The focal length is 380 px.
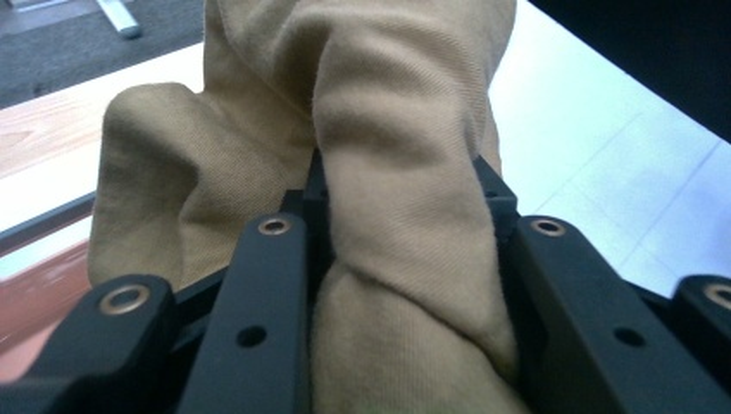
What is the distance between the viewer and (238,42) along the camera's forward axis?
114 mm

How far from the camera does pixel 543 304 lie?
0.063m

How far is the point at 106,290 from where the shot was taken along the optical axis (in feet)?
0.201

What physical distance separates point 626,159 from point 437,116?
471mm

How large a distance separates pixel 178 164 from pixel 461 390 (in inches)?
3.90

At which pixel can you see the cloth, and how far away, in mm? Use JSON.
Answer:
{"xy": [406, 188], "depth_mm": 72}

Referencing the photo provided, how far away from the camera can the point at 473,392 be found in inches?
2.40

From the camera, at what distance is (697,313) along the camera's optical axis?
0.060m

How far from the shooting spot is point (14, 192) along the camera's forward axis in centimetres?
29.2

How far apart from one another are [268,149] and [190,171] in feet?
0.086

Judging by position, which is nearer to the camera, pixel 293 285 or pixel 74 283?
pixel 293 285

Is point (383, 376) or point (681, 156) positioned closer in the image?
point (383, 376)

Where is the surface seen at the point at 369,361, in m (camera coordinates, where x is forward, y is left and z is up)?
(0.063, -0.001, -0.026)

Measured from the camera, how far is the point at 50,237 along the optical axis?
10.51 inches

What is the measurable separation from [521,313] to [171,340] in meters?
0.062

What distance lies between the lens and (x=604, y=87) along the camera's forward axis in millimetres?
503

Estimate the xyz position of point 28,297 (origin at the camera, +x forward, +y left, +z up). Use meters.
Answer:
(0.239, 0.217, -0.058)

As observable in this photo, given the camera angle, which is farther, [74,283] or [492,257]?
[74,283]
